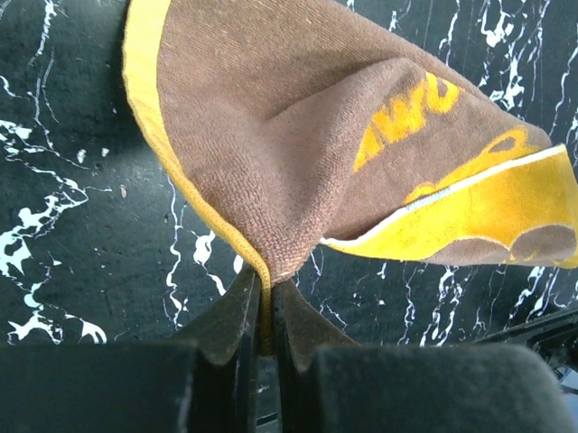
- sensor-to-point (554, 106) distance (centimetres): 34.2
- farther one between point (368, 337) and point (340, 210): point (368, 337)
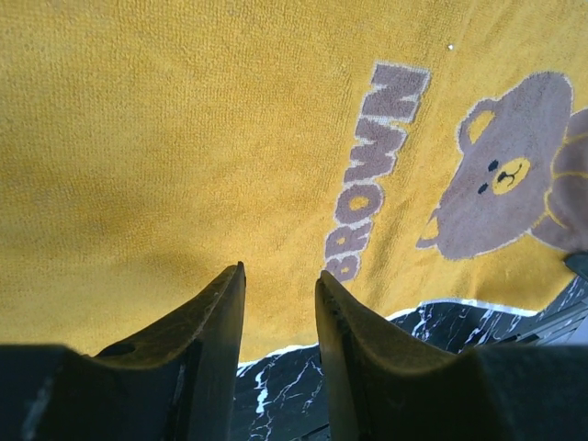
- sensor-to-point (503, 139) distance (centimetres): 28.7
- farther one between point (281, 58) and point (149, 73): point (281, 58)
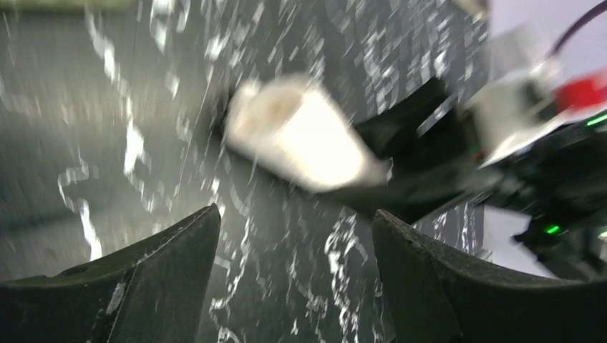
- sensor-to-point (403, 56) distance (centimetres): 42.5
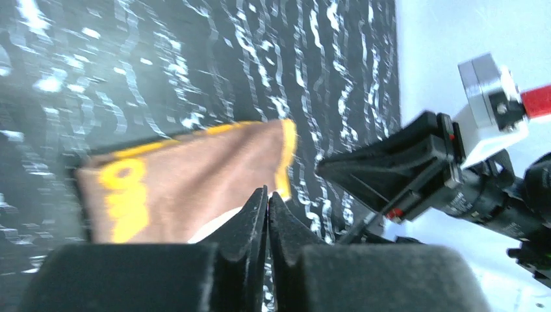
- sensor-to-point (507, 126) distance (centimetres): 19.0
